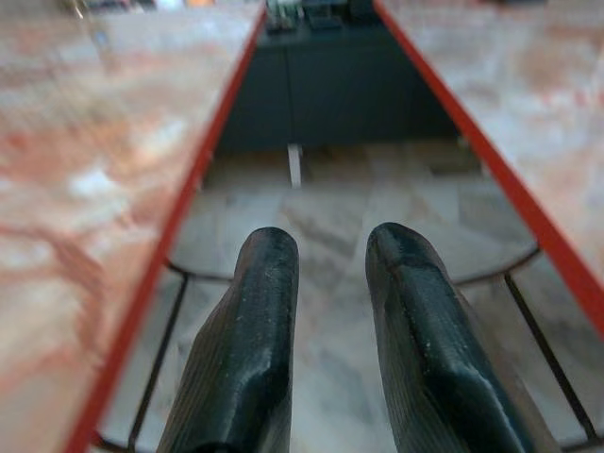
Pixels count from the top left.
Q1. how much deeper in the frame is the point at (108,138) than the point at (38,384)
A1. roughly 0.166 m

Q2. Which lies at the greater depth: the point at (398,243) or the point at (369,411)?
A2. the point at (369,411)

Q3. Need to know how much deeper the point at (28,81) is than the point at (66,376).
A3. roughly 0.316 m

Q4. Estimate how far from the lens the point at (480,113) is.
A4. roughly 0.287 m

Q5. How distant is the point at (38,384) from the point at (28,81)?
A5. roughly 0.460 m

Q6. Distance from the point at (369,411) to the point at (66,376)?
A6. roughly 0.815 m

